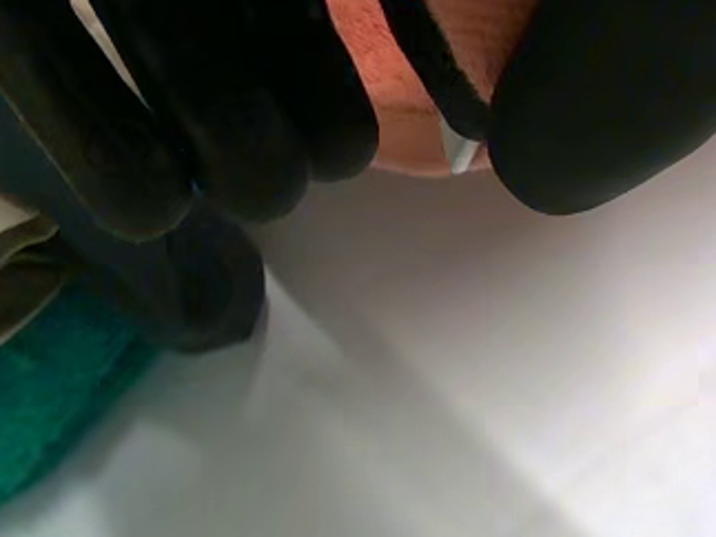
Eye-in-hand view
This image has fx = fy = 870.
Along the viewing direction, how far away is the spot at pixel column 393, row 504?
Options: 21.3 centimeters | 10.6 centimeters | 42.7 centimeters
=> 21.3 centimeters
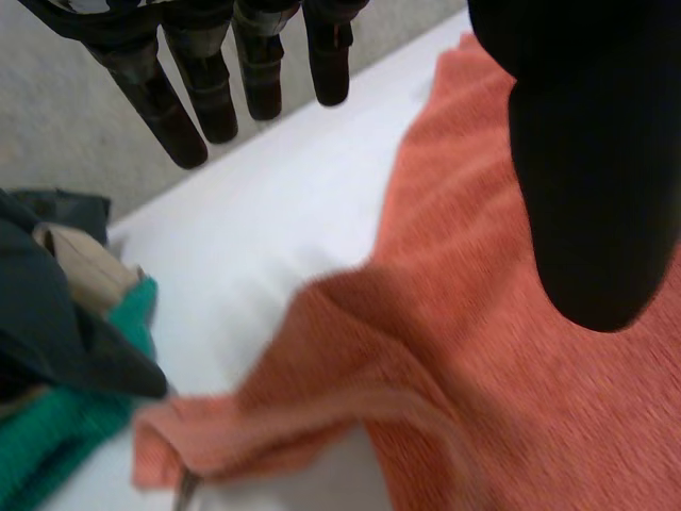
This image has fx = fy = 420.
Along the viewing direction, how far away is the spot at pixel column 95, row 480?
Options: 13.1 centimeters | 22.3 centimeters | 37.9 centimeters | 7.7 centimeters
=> 22.3 centimeters
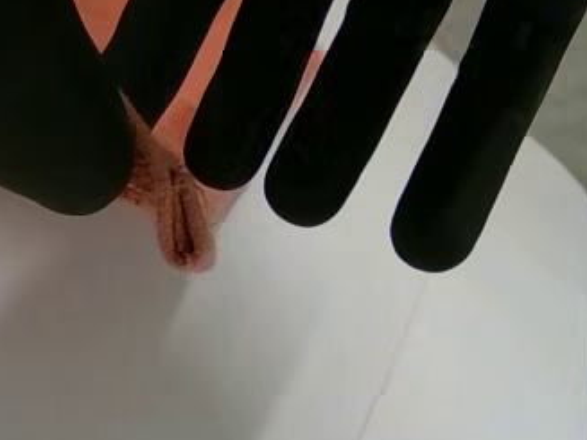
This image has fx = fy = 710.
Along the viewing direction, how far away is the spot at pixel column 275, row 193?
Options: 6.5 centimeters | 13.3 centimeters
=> 13.3 centimeters
